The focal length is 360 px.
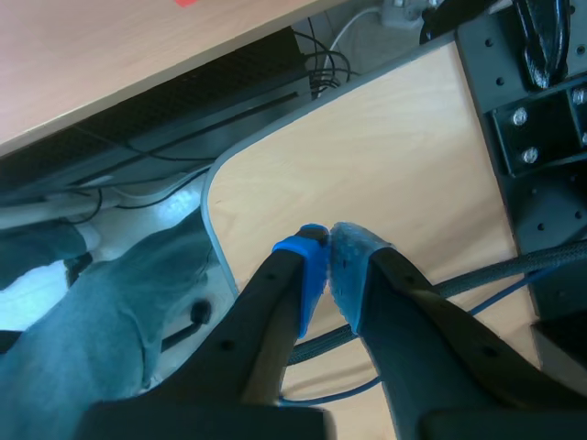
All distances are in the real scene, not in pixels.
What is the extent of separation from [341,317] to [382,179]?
127 millimetres

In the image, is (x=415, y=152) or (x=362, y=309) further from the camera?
(x=415, y=152)

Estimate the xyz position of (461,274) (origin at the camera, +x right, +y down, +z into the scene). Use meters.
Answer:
(0.142, 0.041, 0.309)

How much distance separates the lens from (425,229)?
12.01 inches

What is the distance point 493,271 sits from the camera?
0.928ft

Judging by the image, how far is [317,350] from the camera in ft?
0.984

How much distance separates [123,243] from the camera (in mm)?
1114

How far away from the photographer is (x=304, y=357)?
12.01 inches

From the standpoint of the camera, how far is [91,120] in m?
0.468

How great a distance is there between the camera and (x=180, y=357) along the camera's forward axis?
3.763 ft

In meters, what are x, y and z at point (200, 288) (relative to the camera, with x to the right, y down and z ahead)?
(-0.287, 0.183, 1.076)

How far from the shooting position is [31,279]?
44.09 inches

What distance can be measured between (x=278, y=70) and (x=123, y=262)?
0.425 metres

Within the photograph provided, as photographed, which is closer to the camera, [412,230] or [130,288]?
[412,230]

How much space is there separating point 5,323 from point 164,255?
88.2cm

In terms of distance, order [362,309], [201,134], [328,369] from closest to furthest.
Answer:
[362,309]
[328,369]
[201,134]

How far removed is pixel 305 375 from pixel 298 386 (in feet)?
0.044
